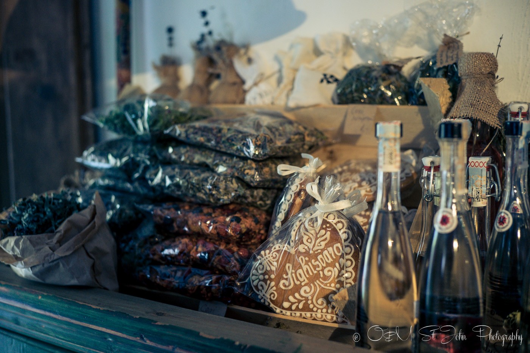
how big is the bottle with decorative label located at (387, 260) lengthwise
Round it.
That's around 25 cm.
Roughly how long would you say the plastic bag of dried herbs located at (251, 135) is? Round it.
I'd put the plastic bag of dried herbs located at (251, 135) at 26 cm.
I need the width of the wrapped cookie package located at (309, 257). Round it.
About 13 cm, judging by the image.
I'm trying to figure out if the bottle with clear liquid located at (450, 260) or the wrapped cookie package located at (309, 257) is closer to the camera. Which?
The closer one is the bottle with clear liquid.
